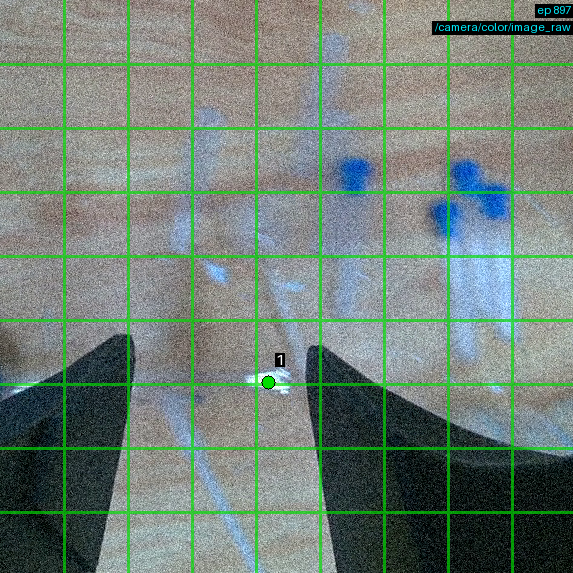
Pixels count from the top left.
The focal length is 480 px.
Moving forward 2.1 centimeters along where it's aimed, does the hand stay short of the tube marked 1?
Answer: Yes
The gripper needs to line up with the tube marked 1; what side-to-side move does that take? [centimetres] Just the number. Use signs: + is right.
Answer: 2.5
